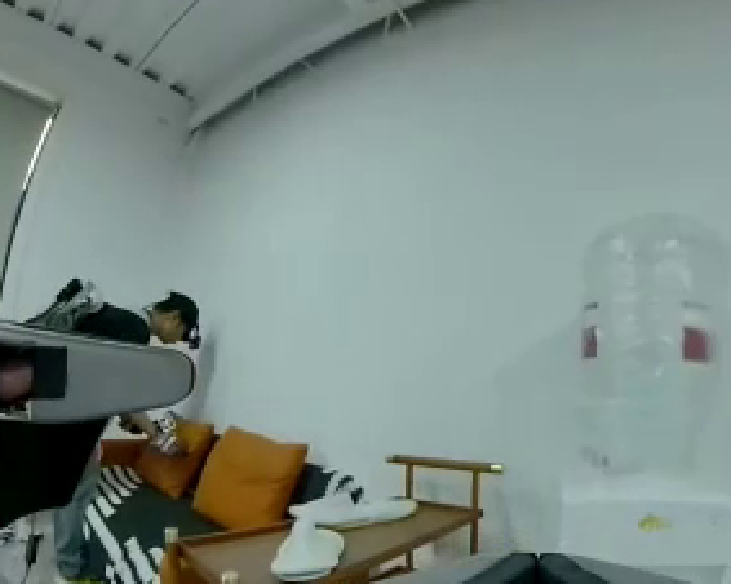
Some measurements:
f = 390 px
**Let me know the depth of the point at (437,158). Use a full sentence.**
The distance from the camera to the point at (437,158) is 4.7 feet.

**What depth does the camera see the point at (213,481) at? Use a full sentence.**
The point at (213,481) is at a depth of 5.0 feet.

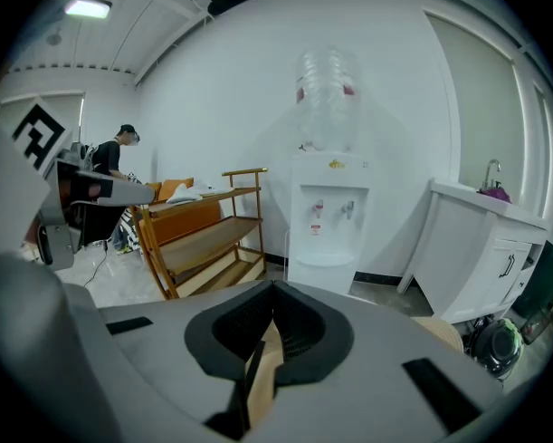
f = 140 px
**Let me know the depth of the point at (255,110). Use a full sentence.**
The distance from the camera to the point at (255,110) is 2.6 feet.

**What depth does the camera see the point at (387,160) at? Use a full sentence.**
The point at (387,160) is at a depth of 2.0 feet.

